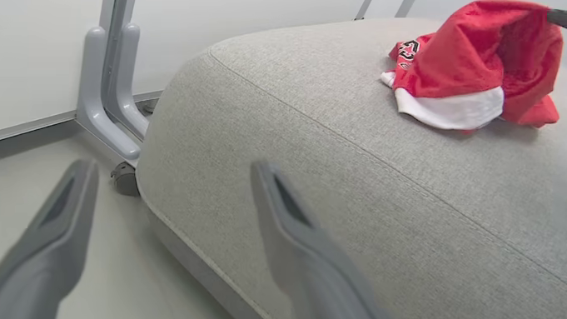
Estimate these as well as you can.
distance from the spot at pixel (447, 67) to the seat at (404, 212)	141 mm
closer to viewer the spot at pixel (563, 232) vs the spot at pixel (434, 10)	the spot at pixel (563, 232)
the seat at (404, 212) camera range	372 mm
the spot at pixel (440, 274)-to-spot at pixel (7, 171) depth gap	259 mm
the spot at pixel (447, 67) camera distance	407 mm
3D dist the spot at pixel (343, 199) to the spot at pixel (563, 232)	163 mm
